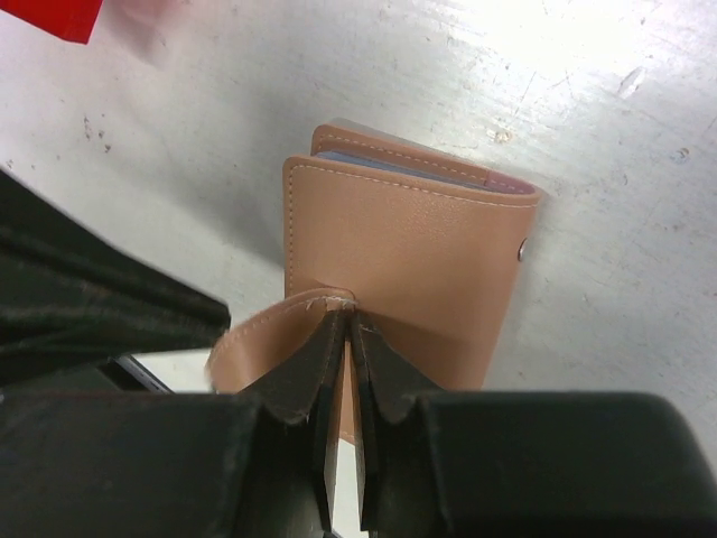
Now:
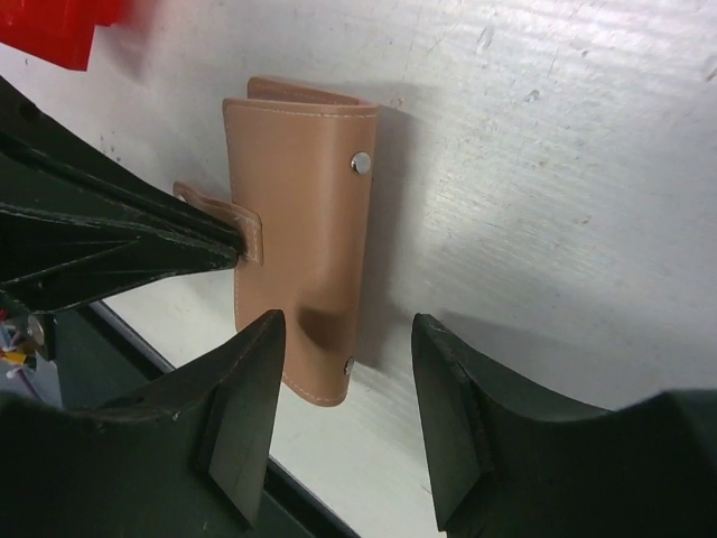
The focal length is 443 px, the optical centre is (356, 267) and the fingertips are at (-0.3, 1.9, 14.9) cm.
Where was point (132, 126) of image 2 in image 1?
[132, 110]
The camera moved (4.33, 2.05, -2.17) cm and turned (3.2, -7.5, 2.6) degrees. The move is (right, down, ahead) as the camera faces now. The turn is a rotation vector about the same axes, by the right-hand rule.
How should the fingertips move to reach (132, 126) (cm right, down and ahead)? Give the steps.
In image 1: (132, 110)
Lens distortion: small
Corrected for the turn = (132, 110) rotated by (-3.2, 7.5, -2.6) degrees = (198, 153)
Shift in x = 198 − 132 = 66 px
Pixels from centre = 198 − 356 = -158 px
Depth = (focal length × move right − pixels from centre × move ahead) / shift = (443 × 4.33 − (-158) × (-2.17)) / 66 = (1918.19 − 342.86) / 66 = 1575.33 / 66 = 23.9 cm
Right of the camera = (x − centre x) × depth / focal length = (132 − 356) × 23.9 / 443 = -12.1 cm
Down from the camera = (y − centre y) × depth / focal length = (126 − 267) × 23.9 / 443 = -7.6 cm
From the fingertips = (right, down, depth) − fingertips = (-12.1, -7.6, 23.9) − (-0.3, 1.9, 14.9) = (-11.8, -9.5, 9.0) cm
Between the fingers? no
